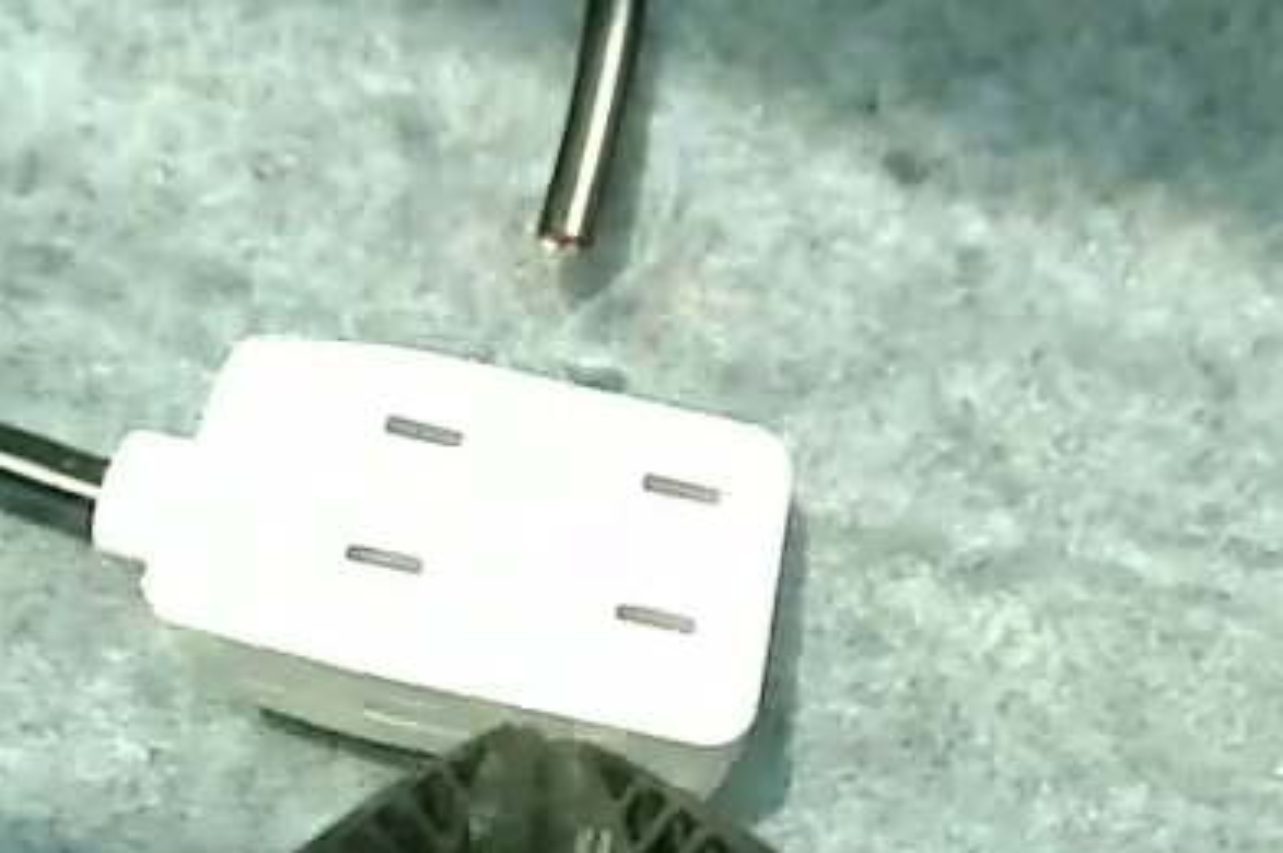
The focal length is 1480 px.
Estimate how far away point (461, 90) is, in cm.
13.7
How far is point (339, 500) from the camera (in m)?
0.126
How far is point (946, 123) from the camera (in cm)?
13.9
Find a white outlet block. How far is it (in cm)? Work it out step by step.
Pixel: (467, 562)
Edges: (103, 487), (772, 621)
Size in pixels = sqrt((772 - 103)^2 + (621 - 487)^2) = 682 px
Real size: about 6.2 cm
Distance from the camera = focal length * real size / size in pixels = 1480 * 6.2 / 682 = 13.5 cm
